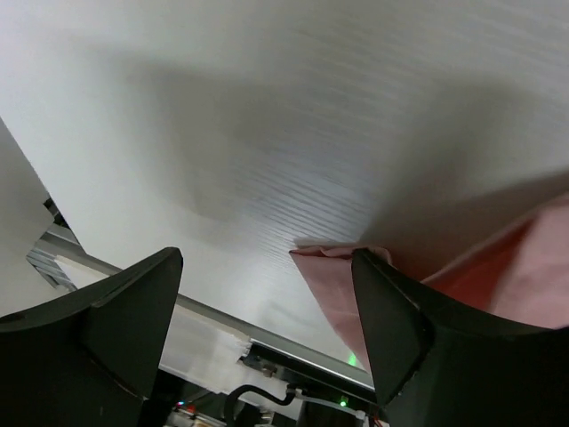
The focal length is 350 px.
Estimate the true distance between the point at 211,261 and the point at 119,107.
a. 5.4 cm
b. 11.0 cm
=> b. 11.0 cm
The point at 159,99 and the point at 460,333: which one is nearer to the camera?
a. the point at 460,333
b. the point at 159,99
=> a. the point at 460,333
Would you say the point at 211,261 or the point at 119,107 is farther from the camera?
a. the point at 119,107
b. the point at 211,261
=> b. the point at 211,261
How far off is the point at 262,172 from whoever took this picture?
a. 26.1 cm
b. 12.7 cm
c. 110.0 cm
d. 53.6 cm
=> b. 12.7 cm
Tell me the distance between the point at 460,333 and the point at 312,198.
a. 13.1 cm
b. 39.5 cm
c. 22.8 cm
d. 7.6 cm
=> d. 7.6 cm
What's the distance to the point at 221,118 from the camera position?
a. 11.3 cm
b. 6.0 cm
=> a. 11.3 cm
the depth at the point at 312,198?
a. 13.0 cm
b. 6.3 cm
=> a. 13.0 cm
